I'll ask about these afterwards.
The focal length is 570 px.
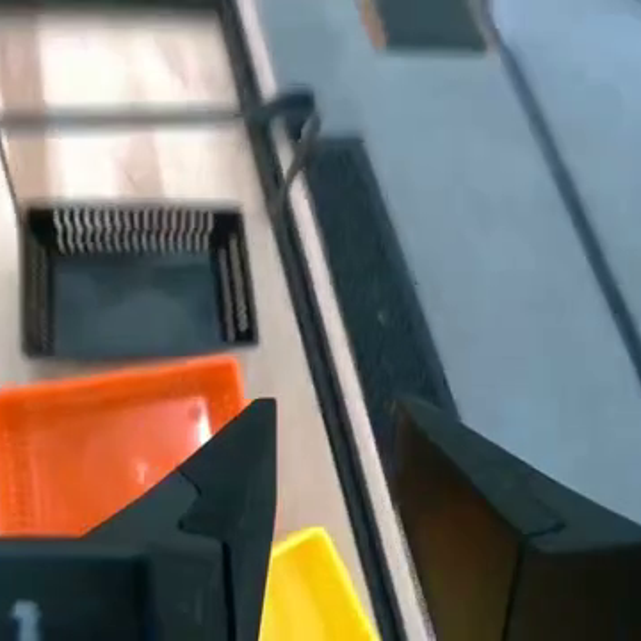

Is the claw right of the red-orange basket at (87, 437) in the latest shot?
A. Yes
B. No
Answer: A
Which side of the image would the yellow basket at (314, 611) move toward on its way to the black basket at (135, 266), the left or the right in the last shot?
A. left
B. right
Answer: A
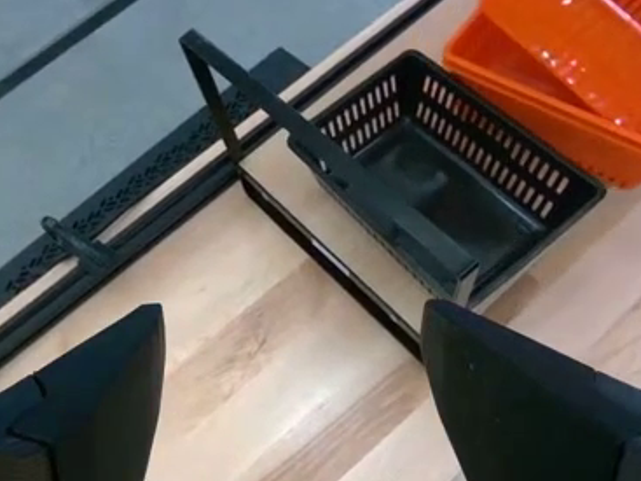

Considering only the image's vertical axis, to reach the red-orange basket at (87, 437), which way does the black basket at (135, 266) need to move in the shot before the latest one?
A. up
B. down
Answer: B
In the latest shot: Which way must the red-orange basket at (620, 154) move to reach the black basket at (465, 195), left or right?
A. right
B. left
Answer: B
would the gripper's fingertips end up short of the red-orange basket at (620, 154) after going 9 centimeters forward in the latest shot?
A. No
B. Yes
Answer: B
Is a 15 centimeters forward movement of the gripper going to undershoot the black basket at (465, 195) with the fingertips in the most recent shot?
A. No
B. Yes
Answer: B
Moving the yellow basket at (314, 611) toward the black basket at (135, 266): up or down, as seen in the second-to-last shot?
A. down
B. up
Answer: B
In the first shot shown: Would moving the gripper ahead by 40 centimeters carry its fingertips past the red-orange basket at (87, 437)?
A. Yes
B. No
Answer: A
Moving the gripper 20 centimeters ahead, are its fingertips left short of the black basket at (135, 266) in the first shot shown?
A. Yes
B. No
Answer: A
